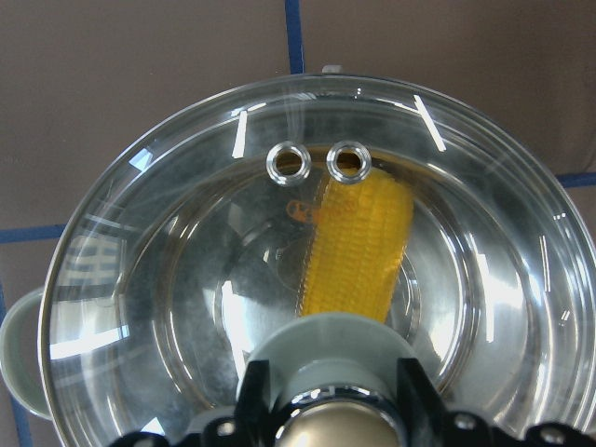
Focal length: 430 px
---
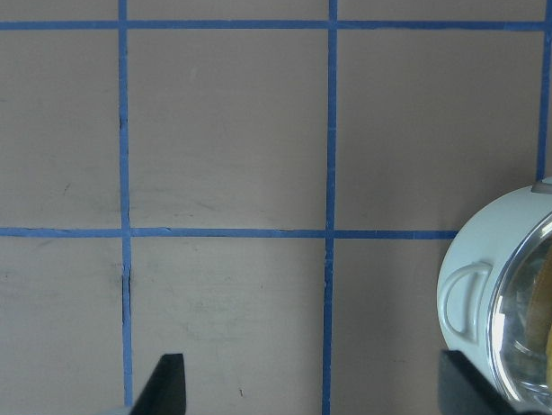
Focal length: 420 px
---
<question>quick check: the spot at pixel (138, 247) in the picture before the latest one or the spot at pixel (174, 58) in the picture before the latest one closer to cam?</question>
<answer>The spot at pixel (138, 247) in the picture before the latest one</answer>
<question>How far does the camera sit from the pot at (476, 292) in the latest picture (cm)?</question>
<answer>Approximately 36.9 centimetres</answer>
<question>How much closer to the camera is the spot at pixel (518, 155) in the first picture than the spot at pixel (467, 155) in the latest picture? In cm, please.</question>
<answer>29.0 centimetres</answer>
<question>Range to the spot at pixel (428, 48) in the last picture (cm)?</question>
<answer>Approximately 46.9 centimetres</answer>
